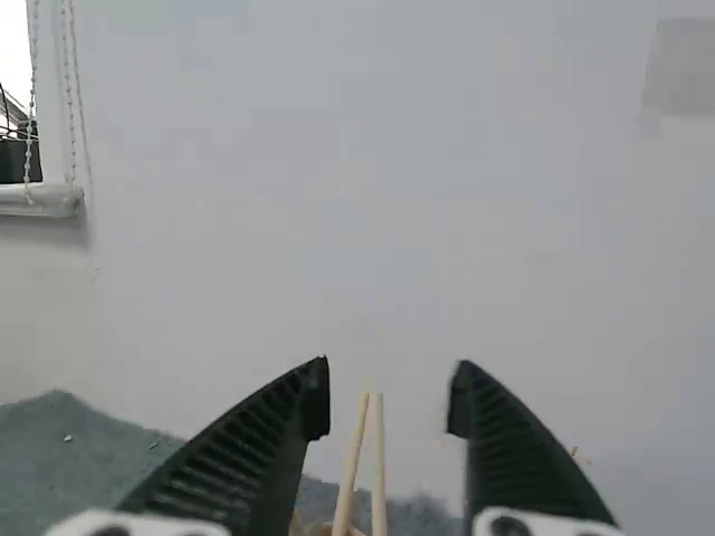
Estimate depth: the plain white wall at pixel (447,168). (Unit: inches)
14.6
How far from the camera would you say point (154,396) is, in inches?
21.4
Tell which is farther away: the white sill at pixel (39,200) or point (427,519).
white sill at pixel (39,200)
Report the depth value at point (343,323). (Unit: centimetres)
43.0
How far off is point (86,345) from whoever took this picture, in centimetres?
57.1
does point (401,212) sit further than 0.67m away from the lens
No
